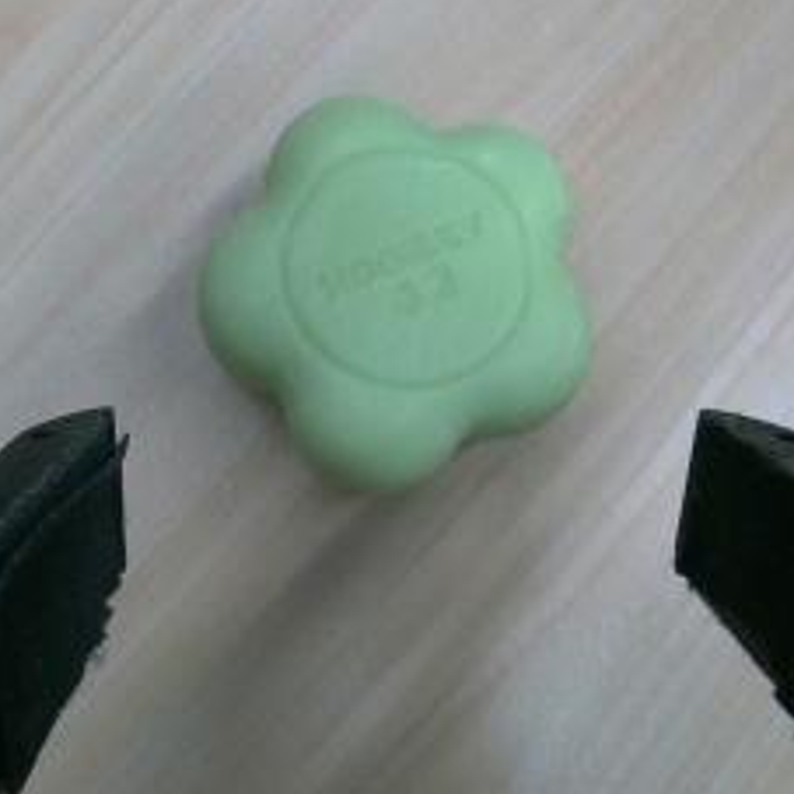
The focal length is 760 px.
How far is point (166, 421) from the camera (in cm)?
14.9
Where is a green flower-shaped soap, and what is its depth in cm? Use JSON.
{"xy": [393, 313], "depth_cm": 11.6}
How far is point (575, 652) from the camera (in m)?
0.145
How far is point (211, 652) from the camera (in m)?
0.144
